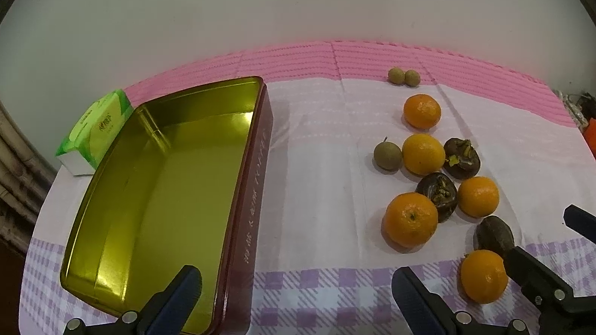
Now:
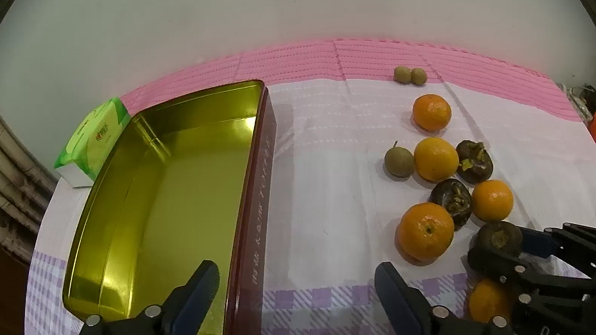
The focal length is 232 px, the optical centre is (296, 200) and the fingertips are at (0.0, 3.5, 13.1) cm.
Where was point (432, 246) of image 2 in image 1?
[415, 233]
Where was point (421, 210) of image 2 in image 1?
[406, 199]
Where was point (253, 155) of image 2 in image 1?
[249, 147]
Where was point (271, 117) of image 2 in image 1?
[268, 112]
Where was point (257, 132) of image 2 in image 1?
[254, 126]
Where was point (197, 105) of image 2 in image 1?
[198, 98]
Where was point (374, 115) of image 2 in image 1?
[367, 113]
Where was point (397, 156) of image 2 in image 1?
[386, 150]
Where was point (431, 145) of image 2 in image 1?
[419, 141]
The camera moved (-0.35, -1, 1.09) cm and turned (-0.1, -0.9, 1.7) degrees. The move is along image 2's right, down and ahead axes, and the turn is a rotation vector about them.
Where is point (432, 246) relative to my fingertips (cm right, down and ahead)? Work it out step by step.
Same point in image 1: (415, 233)
Lens distortion: too large to triangulate
Depth by eye ≈ 12.7 cm
Right of the camera ≈ 8.6 cm
Down from the camera ≈ 2.9 cm
Offset = (right, down, depth) - fingertips = (8.6, 2.9, 12.7) - (0.0, 3.5, 13.1) = (8.6, -0.6, -0.4) cm
Would the fingertips close on that exact spot? no
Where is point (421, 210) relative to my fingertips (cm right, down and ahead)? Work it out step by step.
Same point in image 1: (406, 199)
Lens distortion: too large to triangulate
Depth by eye ≈ 13.5 cm
Right of the camera ≈ 8.1 cm
Down from the camera ≈ 0.6 cm
Offset = (right, down, depth) - fingertips = (8.1, 0.6, 13.5) - (0.0, 3.5, 13.1) = (8.1, -2.9, 0.4) cm
Would the fingertips close on that exact spot? no
